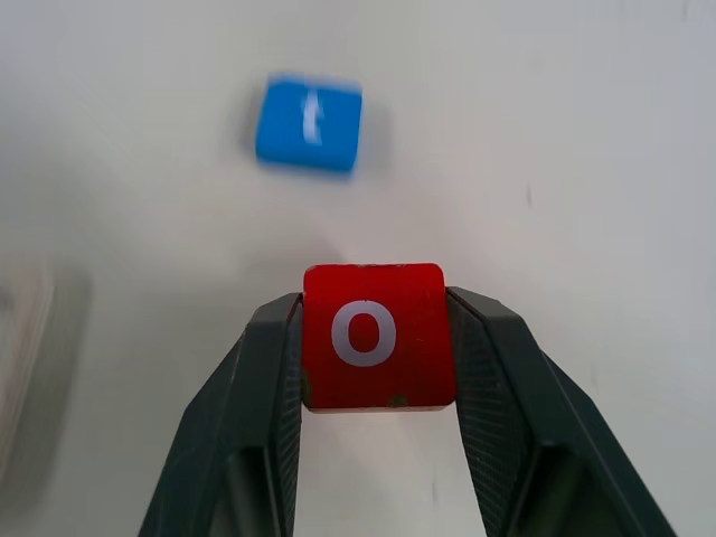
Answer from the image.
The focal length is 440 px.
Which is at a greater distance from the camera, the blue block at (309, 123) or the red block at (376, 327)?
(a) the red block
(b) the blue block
(b) the blue block
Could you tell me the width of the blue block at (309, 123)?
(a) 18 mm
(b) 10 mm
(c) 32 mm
(c) 32 mm
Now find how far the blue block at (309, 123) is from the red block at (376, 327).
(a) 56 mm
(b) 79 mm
(b) 79 mm
